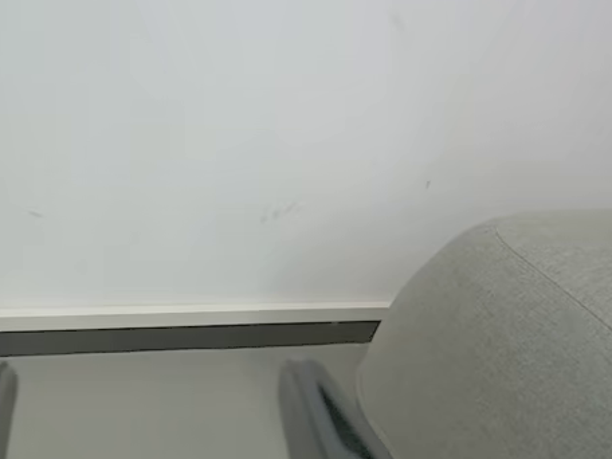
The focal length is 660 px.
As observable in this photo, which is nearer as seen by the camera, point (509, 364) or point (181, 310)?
point (509, 364)

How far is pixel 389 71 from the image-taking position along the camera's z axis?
781mm

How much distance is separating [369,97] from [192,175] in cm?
21.2

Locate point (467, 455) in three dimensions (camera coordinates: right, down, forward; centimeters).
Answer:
(13.3, 18.9, 57.1)

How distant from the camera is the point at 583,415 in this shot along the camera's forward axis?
50.4cm

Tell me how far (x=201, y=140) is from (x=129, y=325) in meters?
0.242

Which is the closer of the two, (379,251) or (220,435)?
(220,435)

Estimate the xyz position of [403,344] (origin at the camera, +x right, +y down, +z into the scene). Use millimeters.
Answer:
(90, 110, 652)

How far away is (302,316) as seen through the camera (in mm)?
907

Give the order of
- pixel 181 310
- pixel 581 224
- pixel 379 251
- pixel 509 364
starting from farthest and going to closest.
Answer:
pixel 379 251
pixel 181 310
pixel 581 224
pixel 509 364

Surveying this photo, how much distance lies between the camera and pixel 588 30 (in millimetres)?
875

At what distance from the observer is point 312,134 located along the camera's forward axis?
30.53 inches

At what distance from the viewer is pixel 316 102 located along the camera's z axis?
756 mm

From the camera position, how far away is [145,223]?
0.732 metres

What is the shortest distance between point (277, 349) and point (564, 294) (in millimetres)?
437

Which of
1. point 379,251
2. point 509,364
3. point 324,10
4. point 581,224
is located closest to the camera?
point 509,364

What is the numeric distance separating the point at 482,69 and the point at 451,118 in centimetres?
6.0

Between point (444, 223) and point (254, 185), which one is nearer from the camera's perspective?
point (254, 185)

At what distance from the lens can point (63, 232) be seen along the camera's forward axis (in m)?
0.690

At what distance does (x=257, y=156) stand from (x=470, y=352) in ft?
1.035

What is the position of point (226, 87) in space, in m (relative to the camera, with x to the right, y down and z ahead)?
(-0.083, -0.144, 0.698)

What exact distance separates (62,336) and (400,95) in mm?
477

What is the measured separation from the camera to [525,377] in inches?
21.37
